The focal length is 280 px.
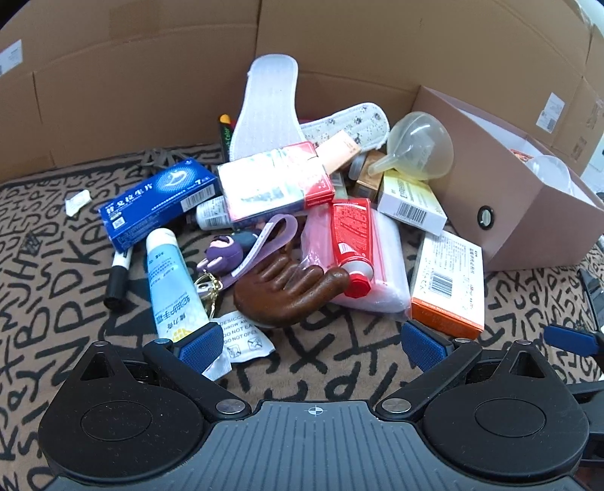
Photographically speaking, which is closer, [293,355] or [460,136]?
[293,355]

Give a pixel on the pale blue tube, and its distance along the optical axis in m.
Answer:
[169,286], 0.176 m

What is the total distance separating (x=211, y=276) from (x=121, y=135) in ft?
0.987

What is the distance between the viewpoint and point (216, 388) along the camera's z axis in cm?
6.8

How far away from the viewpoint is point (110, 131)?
0.973 ft

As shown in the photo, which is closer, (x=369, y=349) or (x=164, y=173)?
(x=369, y=349)

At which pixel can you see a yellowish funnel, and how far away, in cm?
(419, 151), 29.5 cm

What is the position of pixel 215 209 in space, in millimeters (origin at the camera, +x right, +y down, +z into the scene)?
(-86, -41, 236)

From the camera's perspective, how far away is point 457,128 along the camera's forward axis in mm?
284

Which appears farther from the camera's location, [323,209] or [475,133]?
[475,133]

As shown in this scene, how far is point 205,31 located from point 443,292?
1.266 ft

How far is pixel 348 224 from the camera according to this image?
212mm

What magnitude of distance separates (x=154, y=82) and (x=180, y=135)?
90mm

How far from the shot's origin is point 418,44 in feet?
0.965

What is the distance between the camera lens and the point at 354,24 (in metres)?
0.269

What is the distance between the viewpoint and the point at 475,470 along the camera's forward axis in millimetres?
36

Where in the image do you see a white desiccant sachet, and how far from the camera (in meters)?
(245, 335), 0.173 meters

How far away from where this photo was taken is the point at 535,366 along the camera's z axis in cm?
6.7

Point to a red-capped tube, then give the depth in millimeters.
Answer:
(351, 241), 195 millimeters

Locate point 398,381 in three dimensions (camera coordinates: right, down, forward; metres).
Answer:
(0.058, 0.085, 0.173)

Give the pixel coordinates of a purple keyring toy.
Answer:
[222, 252]

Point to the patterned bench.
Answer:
(56, 301)

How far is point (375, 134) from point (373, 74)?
0.105m
